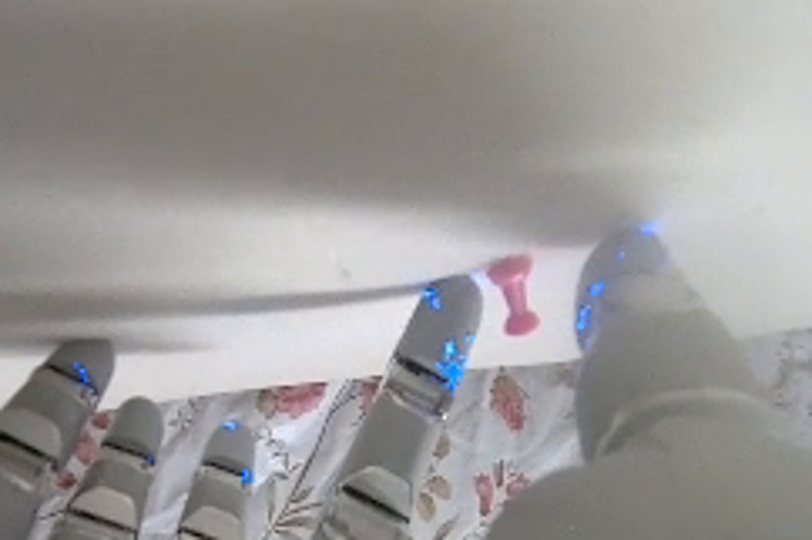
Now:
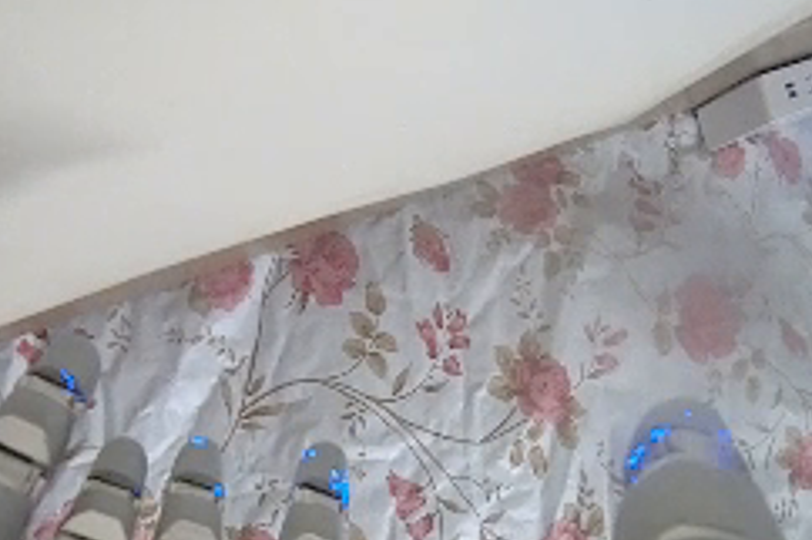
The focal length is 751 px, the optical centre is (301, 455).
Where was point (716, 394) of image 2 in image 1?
out of view
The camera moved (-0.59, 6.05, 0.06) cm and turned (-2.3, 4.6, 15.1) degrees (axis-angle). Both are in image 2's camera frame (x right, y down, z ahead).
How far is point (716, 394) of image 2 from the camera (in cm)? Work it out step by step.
In image 1: out of view, so can't triangulate
Estimated depth: about 69.7 cm
